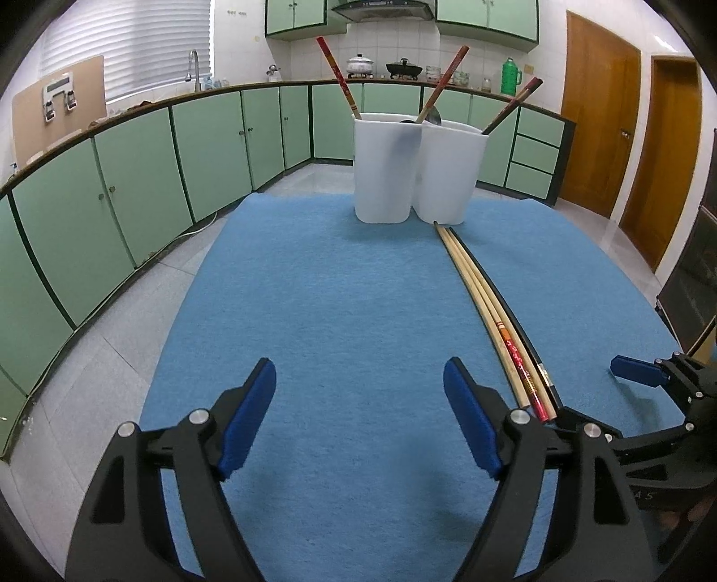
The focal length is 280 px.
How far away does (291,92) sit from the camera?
165.5 cm

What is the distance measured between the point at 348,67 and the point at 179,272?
83.05 inches

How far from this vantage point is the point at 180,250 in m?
1.203

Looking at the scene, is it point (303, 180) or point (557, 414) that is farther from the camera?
point (303, 180)

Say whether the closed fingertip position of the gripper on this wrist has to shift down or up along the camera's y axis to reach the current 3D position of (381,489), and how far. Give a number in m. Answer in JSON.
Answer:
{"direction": "down", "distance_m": 0.066}

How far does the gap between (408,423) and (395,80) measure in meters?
2.228

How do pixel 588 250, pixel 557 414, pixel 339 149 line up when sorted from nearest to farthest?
pixel 557 414, pixel 588 250, pixel 339 149

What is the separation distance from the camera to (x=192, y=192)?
1.200m

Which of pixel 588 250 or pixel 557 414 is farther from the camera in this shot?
pixel 588 250

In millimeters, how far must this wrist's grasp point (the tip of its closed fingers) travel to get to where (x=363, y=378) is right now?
41

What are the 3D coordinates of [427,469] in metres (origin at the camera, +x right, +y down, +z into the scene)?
(0.036, 0.094, 0.122)

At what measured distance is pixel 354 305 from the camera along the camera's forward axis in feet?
0.706

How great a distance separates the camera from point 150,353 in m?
0.737

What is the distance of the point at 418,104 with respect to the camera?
168.1cm

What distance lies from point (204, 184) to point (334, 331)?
1.493 m

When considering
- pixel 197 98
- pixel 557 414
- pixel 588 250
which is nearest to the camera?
pixel 557 414

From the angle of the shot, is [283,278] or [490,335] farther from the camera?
[283,278]

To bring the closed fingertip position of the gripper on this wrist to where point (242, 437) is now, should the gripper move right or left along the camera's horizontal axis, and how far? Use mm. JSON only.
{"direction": "left", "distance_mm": 37}

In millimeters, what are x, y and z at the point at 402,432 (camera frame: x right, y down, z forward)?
(24, 78, 140)

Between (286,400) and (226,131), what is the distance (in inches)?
64.43

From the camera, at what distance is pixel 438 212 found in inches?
12.20

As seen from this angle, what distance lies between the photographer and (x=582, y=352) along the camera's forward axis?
0.571ft

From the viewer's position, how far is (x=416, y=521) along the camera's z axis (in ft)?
0.329

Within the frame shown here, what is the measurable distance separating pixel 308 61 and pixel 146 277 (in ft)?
8.509

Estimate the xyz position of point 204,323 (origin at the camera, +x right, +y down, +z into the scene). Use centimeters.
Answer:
(-12.6, 2.4, 19.7)

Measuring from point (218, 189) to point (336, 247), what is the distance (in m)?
1.461

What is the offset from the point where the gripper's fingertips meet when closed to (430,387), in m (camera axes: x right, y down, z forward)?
(0.044, 0.024, 0.031)
